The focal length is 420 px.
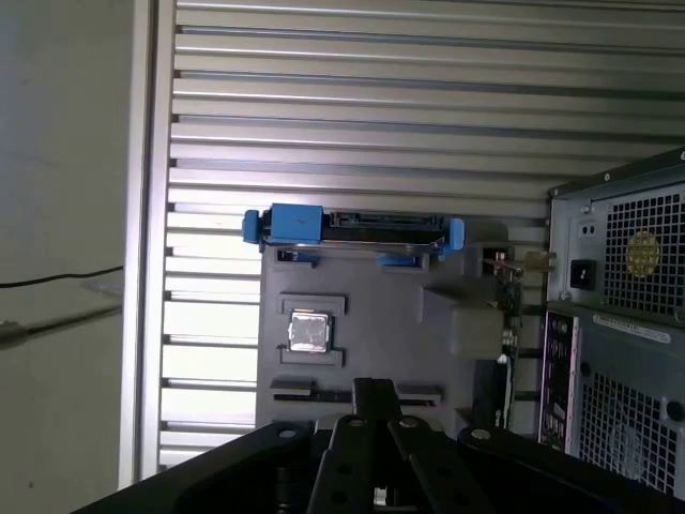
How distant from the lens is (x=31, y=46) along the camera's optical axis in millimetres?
1206

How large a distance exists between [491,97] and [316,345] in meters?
0.269

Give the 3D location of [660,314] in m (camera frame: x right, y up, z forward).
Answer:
(0.195, -0.032, 0.257)

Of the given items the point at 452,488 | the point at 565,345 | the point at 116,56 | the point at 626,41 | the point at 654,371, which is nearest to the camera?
the point at 452,488

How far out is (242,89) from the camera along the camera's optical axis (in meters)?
0.377

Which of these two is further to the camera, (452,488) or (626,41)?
(626,41)

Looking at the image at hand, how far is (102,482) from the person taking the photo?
1219 millimetres

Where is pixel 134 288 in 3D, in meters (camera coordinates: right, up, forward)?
(-0.187, -0.024, 0.376)

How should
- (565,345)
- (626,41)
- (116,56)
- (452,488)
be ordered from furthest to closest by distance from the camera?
1. (116,56)
2. (626,41)
3. (565,345)
4. (452,488)

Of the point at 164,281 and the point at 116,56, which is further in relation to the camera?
the point at 116,56

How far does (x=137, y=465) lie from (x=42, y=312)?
1069 millimetres

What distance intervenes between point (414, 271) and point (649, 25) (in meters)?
0.310

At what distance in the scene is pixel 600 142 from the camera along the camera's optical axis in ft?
1.240

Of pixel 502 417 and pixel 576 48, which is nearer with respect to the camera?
pixel 502 417

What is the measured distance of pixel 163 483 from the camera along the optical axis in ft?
0.275

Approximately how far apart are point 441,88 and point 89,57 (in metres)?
1.251

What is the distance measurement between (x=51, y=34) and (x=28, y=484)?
1.306 metres

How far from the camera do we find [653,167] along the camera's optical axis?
25.0cm

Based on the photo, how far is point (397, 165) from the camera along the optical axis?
37.9 centimetres

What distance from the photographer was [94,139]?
121.3 centimetres

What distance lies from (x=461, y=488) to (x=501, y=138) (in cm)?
35.7

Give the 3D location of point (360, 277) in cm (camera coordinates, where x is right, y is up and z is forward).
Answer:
(1.5, -1.4, 37.2)

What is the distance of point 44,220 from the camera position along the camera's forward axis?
1.214m
